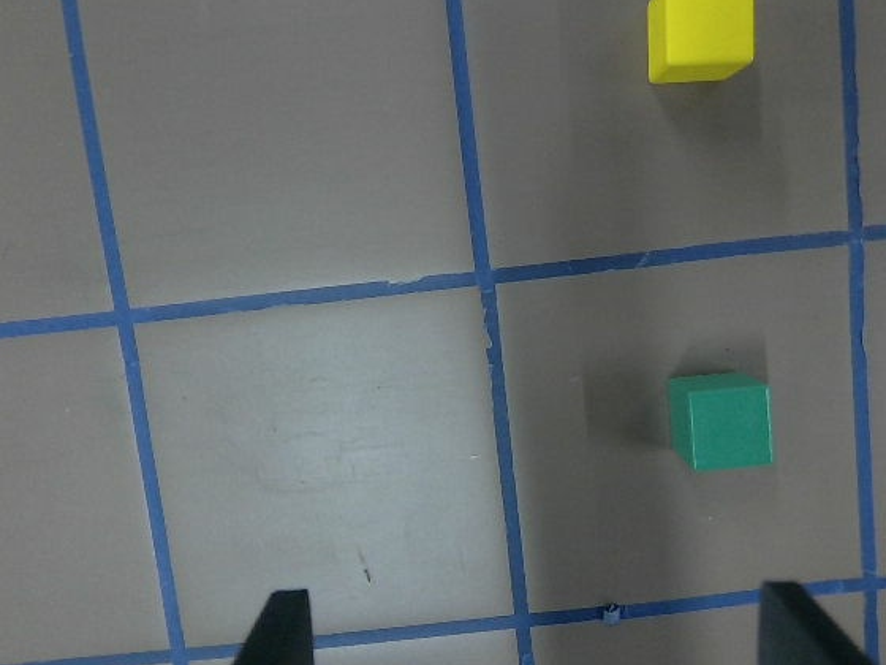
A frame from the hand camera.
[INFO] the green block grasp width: 6.0 centimeters
